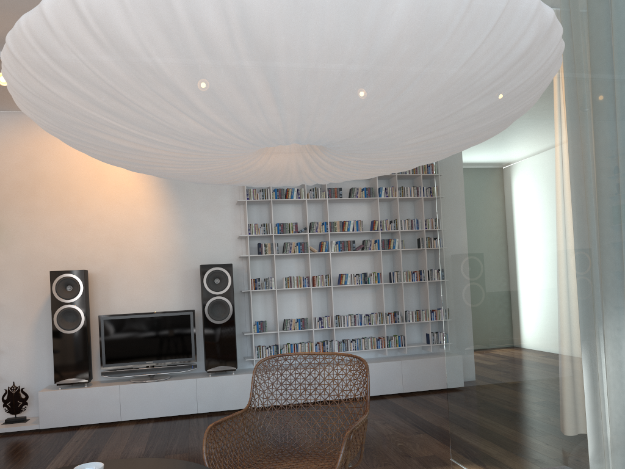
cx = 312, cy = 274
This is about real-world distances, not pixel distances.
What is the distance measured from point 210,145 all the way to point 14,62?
0.44 metres

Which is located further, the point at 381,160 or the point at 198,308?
the point at 198,308

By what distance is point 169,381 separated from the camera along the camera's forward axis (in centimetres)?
470

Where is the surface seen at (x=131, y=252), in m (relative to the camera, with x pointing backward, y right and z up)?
(-5.01, -1.68, 0.21)

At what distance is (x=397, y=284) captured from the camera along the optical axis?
5.45 metres

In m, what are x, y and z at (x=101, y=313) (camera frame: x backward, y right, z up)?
(-4.94, -1.93, -0.35)

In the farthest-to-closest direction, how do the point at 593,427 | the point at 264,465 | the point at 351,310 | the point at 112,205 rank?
the point at 351,310
the point at 112,205
the point at 264,465
the point at 593,427

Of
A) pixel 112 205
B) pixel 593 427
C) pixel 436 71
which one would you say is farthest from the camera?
pixel 112 205

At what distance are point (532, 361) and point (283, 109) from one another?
1800mm

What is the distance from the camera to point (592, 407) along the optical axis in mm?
2052

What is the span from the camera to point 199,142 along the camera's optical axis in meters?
1.32

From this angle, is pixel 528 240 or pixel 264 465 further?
pixel 264 465

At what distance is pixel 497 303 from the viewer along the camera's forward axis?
2664 millimetres

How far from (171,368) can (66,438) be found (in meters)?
1.03

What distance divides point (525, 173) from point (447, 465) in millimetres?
1738

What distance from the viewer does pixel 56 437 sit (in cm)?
426

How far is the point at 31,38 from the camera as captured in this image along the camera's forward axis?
1.05m

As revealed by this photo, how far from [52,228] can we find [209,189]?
4.77 feet

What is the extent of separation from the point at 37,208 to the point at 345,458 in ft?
12.7

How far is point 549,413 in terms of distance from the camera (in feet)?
7.57

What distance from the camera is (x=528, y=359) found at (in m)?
2.43

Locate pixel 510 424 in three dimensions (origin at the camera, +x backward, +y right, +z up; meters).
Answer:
(-2.60, 0.96, -0.72)

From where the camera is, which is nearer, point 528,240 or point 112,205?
point 528,240
